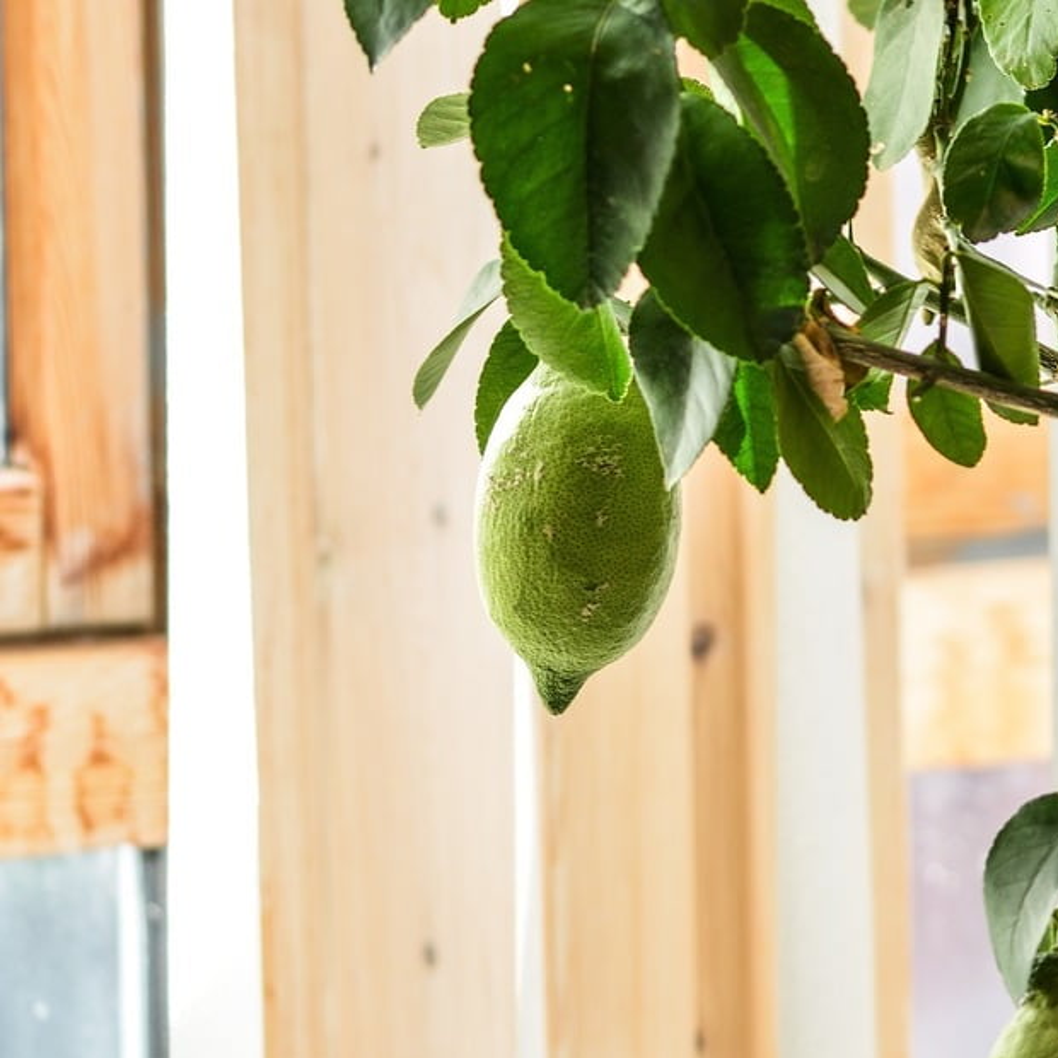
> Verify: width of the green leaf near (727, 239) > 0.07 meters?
no
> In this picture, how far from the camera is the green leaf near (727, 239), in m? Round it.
0.71 meters
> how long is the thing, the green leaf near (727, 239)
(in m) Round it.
0.07 meters
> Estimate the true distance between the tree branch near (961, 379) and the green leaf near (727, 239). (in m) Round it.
0.10 meters
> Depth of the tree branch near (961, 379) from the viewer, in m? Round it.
0.78 meters
